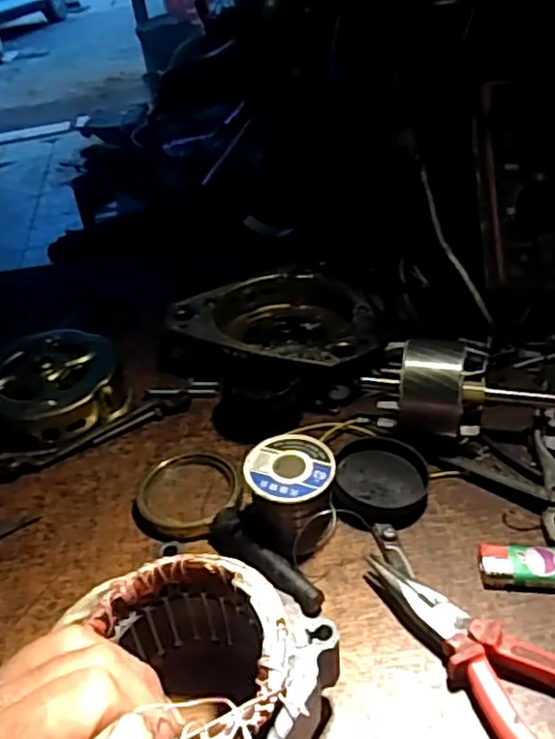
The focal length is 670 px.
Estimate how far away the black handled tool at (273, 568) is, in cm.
38.4
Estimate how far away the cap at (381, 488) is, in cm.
42.4
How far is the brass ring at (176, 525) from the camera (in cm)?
43.4
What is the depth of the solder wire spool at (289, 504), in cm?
39.6
